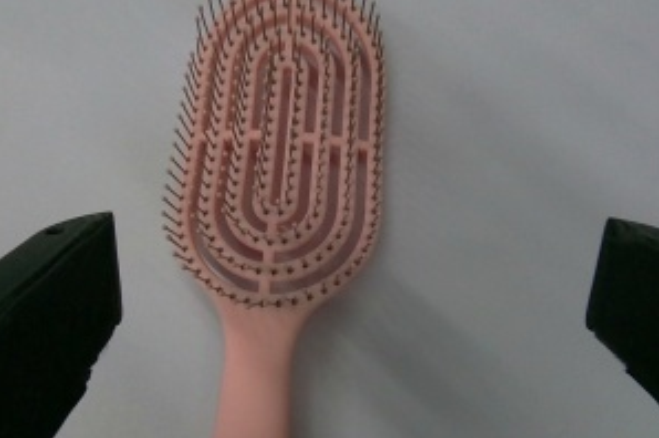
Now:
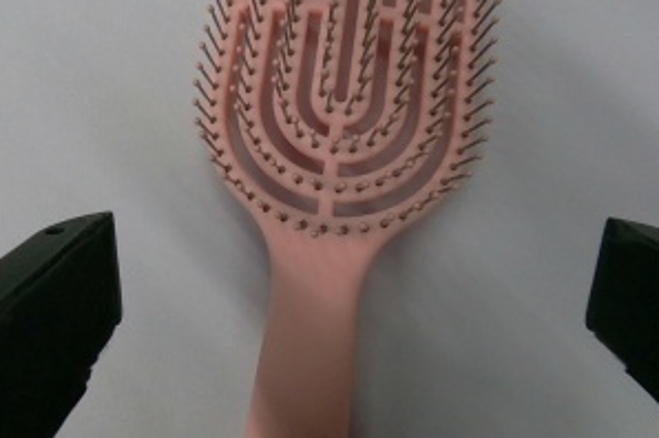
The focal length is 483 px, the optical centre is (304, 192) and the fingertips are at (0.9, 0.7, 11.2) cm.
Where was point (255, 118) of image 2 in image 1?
[211, 221]
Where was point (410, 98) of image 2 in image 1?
[327, 198]
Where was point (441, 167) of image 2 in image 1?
[355, 249]
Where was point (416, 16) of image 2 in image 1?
[329, 138]
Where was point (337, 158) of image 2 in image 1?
[273, 248]
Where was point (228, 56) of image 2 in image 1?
[191, 174]
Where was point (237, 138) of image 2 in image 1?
[197, 238]
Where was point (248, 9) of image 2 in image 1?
[205, 140]
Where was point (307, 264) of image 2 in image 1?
[251, 331]
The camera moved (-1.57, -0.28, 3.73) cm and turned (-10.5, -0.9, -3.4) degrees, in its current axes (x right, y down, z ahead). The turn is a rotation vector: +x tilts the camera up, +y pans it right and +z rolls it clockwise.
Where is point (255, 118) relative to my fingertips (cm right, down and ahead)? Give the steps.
In image 1: (211, 221)
Lens distortion: small
Corrected for the turn = (211, 221) rotated by (10.5, 0.9, 3.4) degrees = (219, 127)
Parallax in x = 219 − 255 = -36 px
Pixels from centre = 219 − 304 = -85 px
Depth = (focal length × move right − pixels from centre × move ahead) / parallax = (483 × (-1.57) − (-85) × 3.73) / (-36) = (-758.31 − (-317.05)) / (-36) = -441.26 / (-36) = 12.3 cm
Right of the camera = (x − centre x) × depth / focal length = (255 − 304) × 12.3 / 483 = -1.2 cm
Down from the camera = (y − centre y) × depth / focal length = (118 − 192) × 12.3 / 483 = -1.9 cm
Offset = (right, down, depth) − fingertips = (-1.2, -1.9, 12.3) − (0.9, 0.7, 11.2) = (-2.1, -2.6, 1.1) cm
Would closing now pinch that exact spot? no
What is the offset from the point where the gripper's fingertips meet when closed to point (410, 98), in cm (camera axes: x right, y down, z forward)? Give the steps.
In image 1: (327, 198)
Lens distortion: small
Corrected for the turn = (327, 198) rotated by (10.5, 0.9, 3.4) degrees = (337, 110)
Parallax in x = 337 − 410 = -73 px
Pixels from centre = 337 − 304 = 33 px
Depth = (focal length × move right − pixels from centre × move ahead) / parallax = (483 × (-1.57) − 33 × 3.73) / (-73) = (-758.31 − 123.09) / (-73) = -881.4 / (-73) = 12.1 cm
Right of the camera = (x − centre x) × depth / focal length = (410 − 304) × 12.1 / 483 = 2.7 cm
Down from the camera = (y − centre y) × depth / focal length = (98 − 192) × 12.1 / 483 = -2.4 cm
Offset = (right, down, depth) − fingertips = (2.7, -2.4, 12.1) − (0.9, 0.7, 11.2) = (1.8, -3.1, 0.9) cm
Would closing now pinch that exact spot? no
